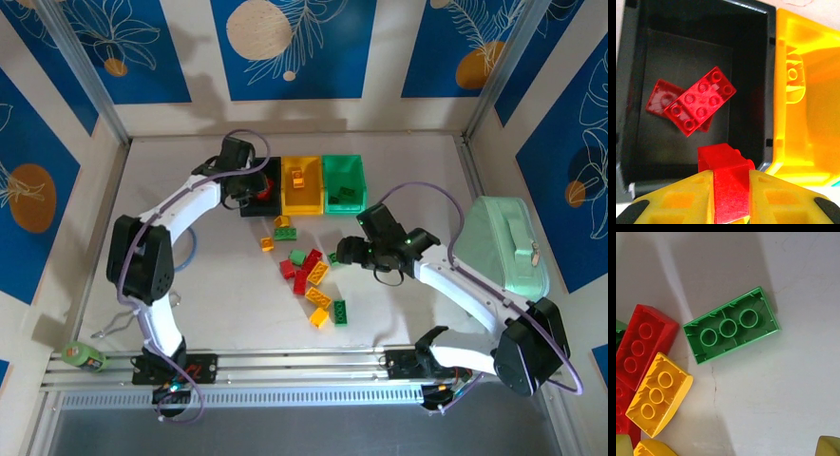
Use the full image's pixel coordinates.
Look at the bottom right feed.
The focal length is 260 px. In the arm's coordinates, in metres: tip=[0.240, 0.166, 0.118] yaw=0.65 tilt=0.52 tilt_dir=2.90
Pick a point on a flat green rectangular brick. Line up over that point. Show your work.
Flat green rectangular brick: at (730, 325)
Spot straight below the gripper: (771, 393)
Offset right in the picture ≈ -0.027 m
Offset up in the picture ≈ 0.051 m
Picture right, in the arm's axes = (cos(yaw), sin(yaw)) = (cos(0.65), sin(0.65)) = (0.796, 0.605)
Picture up, in the arm's axes = (-sin(yaw), cos(yaw)) = (-0.605, 0.796)
Move = offset right · picture right + offset up · picture up = -0.027 · (0.796, 0.605) + 0.051 · (-0.605, 0.796) = (-0.052, 0.024) m
New position = tip + move = (0.240, 0.166) + (-0.052, 0.024) = (0.188, 0.190) m
Length of the move = √((-0.052)² + 0.024²) = 0.057 m
Lined up before moving (within 0.02 m)? 0.057 ≥ 0.02, so no
